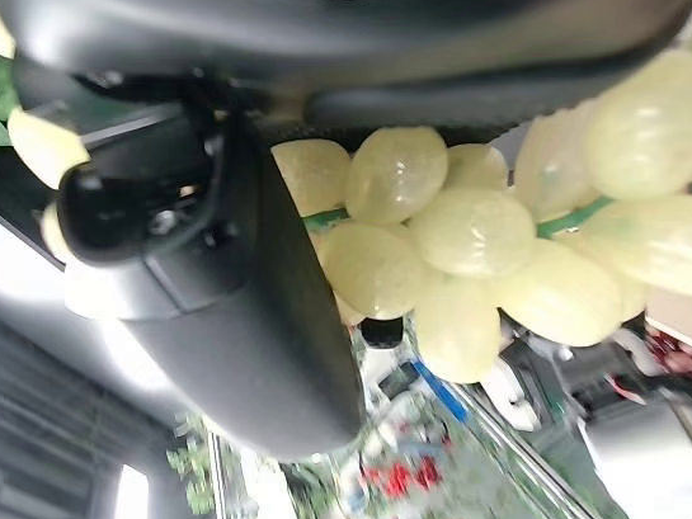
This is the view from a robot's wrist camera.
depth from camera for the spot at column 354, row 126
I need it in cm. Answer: Roughly 7.0cm.
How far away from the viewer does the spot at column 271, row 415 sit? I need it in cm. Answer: Roughly 8.4cm.
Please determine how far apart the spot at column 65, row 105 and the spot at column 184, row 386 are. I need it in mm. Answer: Roughly 51mm.
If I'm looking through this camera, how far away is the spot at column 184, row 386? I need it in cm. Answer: Roughly 7.2cm.
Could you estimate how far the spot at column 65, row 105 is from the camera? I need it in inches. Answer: Roughly 2.1in.
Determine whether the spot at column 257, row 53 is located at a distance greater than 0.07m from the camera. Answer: No.
